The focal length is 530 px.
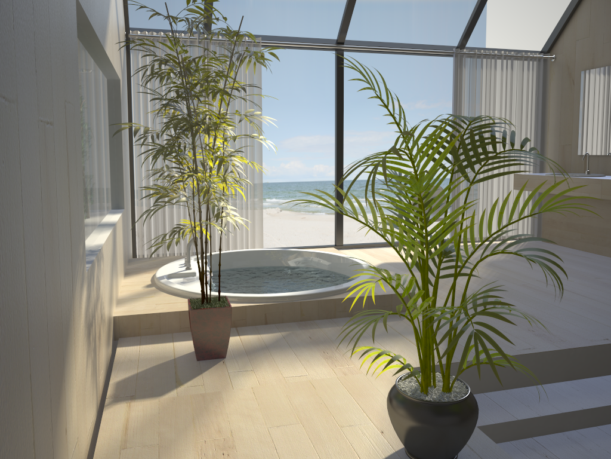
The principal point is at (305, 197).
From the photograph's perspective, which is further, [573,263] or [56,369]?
[573,263]

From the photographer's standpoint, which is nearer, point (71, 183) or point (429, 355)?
point (71, 183)

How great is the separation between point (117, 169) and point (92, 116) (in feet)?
4.73

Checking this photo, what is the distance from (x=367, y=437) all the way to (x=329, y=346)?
35.2 inches

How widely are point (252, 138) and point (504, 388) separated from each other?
3.26m

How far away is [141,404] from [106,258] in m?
0.78

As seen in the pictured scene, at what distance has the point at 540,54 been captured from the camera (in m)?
5.89

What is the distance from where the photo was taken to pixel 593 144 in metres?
5.39

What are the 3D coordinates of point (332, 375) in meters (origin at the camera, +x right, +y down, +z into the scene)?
(0.12, 0.81, 2.42)

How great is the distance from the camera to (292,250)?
466cm

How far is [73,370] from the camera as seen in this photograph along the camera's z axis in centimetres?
157

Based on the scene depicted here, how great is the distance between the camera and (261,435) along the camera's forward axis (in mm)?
1902

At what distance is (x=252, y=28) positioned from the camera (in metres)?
15.3

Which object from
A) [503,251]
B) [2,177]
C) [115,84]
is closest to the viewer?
[2,177]

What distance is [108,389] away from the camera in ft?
7.46

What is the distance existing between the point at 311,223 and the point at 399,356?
1437 centimetres

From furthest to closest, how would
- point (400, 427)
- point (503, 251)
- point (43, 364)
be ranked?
point (400, 427) → point (503, 251) → point (43, 364)

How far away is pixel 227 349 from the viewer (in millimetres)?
2616

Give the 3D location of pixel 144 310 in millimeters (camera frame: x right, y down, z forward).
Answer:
(-912, 639, 2997)

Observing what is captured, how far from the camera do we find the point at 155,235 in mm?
4944

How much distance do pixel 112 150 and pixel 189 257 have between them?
36.6 inches

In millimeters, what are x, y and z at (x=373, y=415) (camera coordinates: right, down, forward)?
(265, 843, 2047)

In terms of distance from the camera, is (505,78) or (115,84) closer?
(115,84)
